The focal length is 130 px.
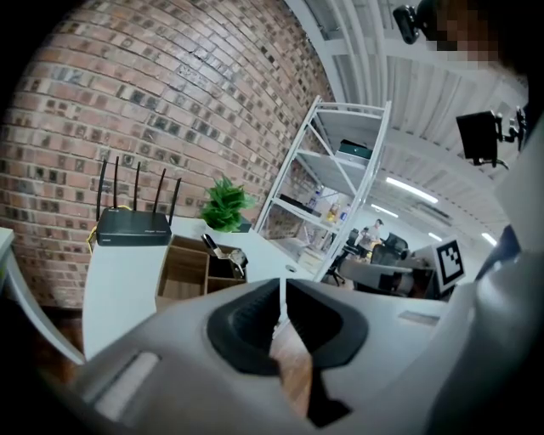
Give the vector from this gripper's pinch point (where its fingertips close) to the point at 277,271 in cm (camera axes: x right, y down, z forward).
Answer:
(0.0, 19.2, 43.2)

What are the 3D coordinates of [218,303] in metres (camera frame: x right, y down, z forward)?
(-0.033, 0.050, 0.062)

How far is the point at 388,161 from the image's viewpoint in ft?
7.700

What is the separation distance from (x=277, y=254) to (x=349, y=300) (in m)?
0.657

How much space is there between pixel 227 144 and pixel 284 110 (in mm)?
491

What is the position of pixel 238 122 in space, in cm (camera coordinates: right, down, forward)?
(-20.1, -50.3, 58.3)

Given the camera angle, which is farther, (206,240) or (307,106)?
(307,106)

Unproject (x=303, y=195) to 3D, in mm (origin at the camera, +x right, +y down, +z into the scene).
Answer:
(315, -238, 1454)

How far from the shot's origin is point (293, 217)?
1531 mm

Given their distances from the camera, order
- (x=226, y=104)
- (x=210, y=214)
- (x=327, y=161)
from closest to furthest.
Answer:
(x=210, y=214) → (x=226, y=104) → (x=327, y=161)

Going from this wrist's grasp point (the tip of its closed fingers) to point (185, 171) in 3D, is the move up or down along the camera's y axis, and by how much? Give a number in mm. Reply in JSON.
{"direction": "up", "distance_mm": 267}

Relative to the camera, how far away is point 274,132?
77.9 centimetres

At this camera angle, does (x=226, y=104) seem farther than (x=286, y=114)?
No

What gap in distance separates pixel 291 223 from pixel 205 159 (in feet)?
3.887

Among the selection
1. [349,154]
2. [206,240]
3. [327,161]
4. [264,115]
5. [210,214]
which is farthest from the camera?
[327,161]

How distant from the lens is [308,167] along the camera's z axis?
45.47 inches

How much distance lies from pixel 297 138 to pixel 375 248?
1.302 meters

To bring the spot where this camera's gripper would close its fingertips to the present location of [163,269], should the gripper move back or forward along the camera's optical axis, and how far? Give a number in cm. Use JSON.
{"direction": "forward", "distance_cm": 9.3}

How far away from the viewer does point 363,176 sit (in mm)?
735

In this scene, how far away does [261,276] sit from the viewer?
0.464 m

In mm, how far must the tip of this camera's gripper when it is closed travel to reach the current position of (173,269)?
307

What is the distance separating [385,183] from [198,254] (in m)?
4.869

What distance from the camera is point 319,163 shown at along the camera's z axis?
0.963 meters

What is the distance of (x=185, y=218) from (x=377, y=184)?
16.380 ft

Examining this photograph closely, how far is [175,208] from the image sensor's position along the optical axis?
0.546 meters

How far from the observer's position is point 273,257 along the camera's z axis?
2.113ft

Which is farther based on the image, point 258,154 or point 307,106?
point 307,106
